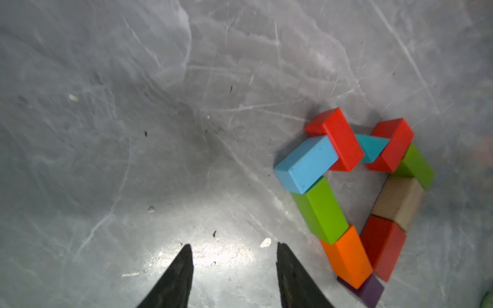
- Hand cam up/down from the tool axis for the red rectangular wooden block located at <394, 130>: up
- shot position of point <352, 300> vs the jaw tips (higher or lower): lower
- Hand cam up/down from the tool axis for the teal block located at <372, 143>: up
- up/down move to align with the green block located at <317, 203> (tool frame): down by 3.0 cm
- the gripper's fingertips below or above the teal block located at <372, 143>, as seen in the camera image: below
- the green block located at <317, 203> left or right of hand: right
